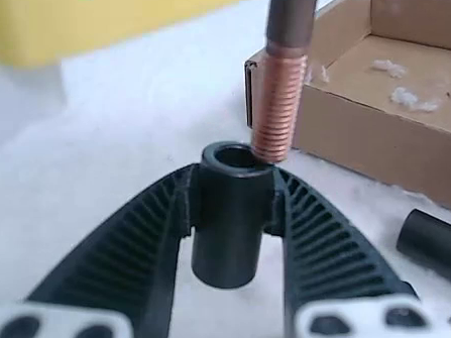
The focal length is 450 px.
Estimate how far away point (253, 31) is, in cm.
38.0
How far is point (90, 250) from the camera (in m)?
0.092
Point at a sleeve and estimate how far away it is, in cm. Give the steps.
Location: (231, 237)
Opposite edges: (219, 287), (239, 143)
Span in the image = √((239 − 219)² + (287 − 143)²) = 145 px
Real span ≈ 4.3 cm
Distance from the camera = focal length × real span / span in the image = 450 × 4.3 / 145 = 13.3 cm
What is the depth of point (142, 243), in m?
0.096
